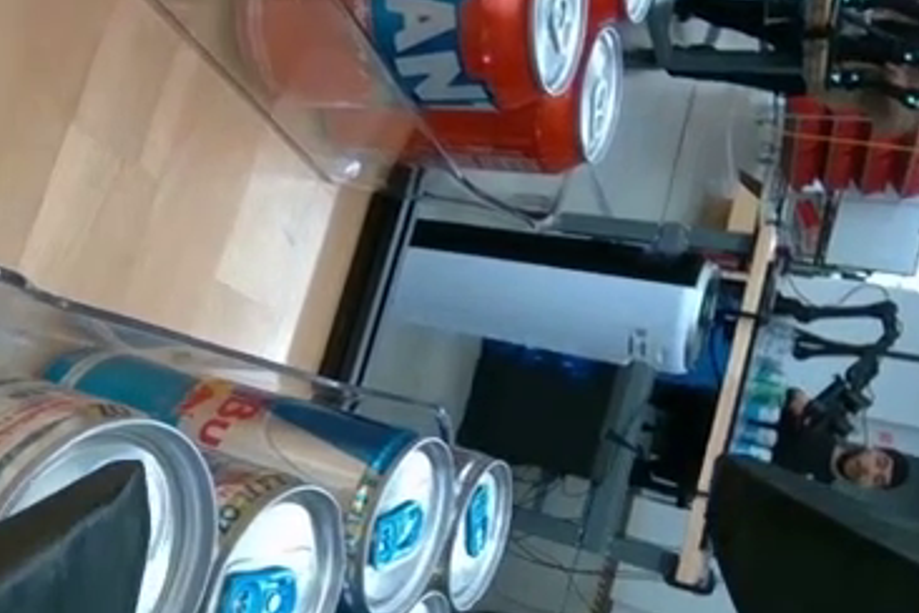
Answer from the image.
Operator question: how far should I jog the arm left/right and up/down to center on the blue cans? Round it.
2 centimeters to the left, 5 centimeters down
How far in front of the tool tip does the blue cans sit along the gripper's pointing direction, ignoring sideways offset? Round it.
6 centimeters
